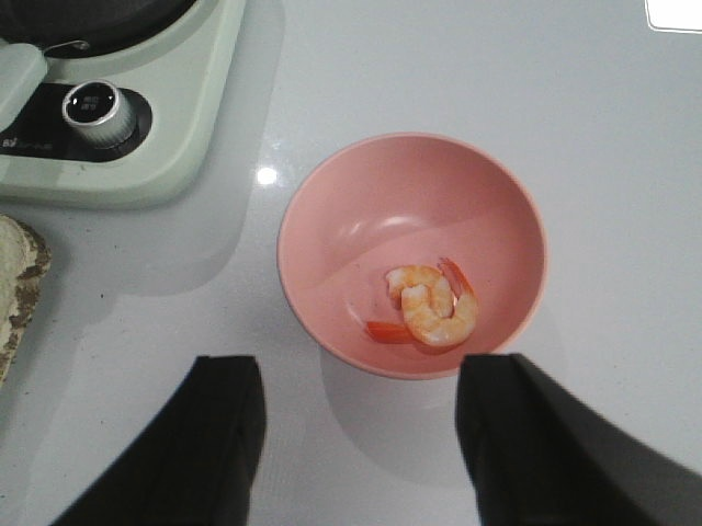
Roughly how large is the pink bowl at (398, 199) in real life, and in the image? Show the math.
True size ≈ 13.3 cm
Edge pixels: (278, 256), (545, 256)
Size in the image = 545 − 278 = 267 px
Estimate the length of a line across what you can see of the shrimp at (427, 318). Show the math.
True size ≈ 4.1 cm
Edge pixels: (403, 286), (448, 346)
Size in the image = √((448 − 403)² + (346 − 286)²) = 75 px
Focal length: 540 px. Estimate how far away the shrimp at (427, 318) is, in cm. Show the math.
Distance from the camera = focal length × true size ÷ size in the image = 540 × 4.1 ÷ 75 = 29.5 cm
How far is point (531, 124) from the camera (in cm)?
36.7
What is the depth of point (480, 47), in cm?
39.7
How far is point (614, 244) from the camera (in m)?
0.329
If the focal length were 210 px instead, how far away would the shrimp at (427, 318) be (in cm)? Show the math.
Distance from the camera = focal length × true size ÷ size in the image = 210 × 4.1 ÷ 75 = 11.5 cm
